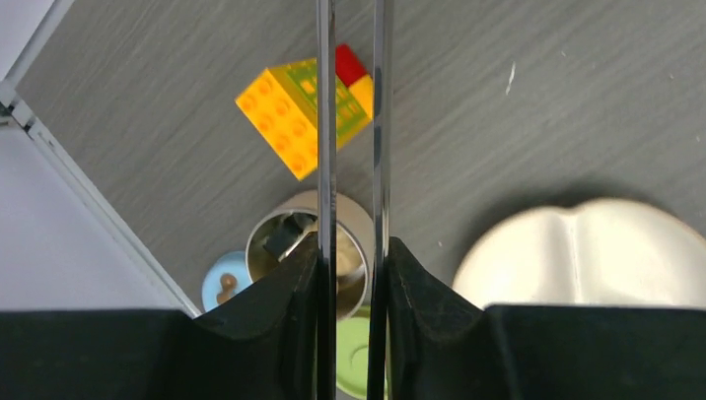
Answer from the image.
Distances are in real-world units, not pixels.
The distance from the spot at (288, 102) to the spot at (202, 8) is 21.0 cm.
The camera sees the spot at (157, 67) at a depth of 42.7 cm.
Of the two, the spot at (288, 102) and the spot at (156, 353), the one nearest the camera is the spot at (156, 353).
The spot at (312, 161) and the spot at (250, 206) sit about 20.3 cm from each other.
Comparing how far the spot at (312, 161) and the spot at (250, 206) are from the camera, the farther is the spot at (250, 206).
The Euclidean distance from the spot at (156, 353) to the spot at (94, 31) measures 50.6 cm.
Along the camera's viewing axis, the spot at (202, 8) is 39.4 cm out.
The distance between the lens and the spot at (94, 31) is 43.3 cm.
